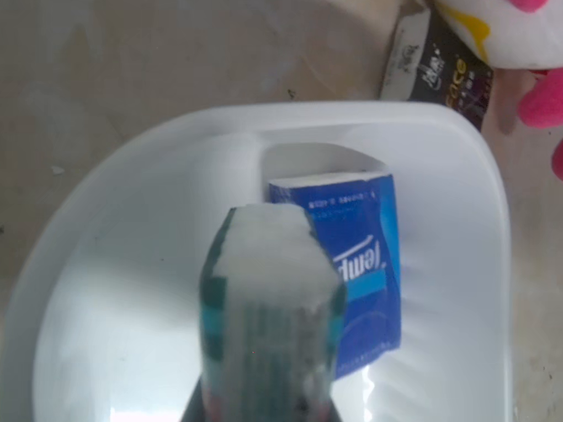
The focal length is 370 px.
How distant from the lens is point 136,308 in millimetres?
127

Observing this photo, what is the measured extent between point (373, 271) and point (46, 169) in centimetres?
11.2

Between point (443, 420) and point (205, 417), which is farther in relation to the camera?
point (443, 420)

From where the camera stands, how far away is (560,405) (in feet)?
1.148

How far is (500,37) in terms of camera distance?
164 millimetres

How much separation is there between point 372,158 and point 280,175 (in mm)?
37

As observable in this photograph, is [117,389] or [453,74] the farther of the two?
[453,74]

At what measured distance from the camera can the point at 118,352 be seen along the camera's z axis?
0.124 m

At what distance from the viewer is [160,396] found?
137 mm

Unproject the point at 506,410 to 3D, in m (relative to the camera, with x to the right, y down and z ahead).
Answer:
(0.080, 0.065, 0.143)

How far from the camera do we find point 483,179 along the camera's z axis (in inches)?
4.88

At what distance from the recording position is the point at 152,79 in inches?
5.07

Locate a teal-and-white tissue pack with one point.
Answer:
(269, 292)

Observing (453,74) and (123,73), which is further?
(453,74)

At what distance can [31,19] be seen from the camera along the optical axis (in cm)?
10.7

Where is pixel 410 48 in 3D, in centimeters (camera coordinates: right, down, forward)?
(6.3, -7.5, 17.8)

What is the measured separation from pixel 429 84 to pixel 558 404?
31.6 cm

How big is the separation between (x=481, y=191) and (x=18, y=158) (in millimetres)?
149
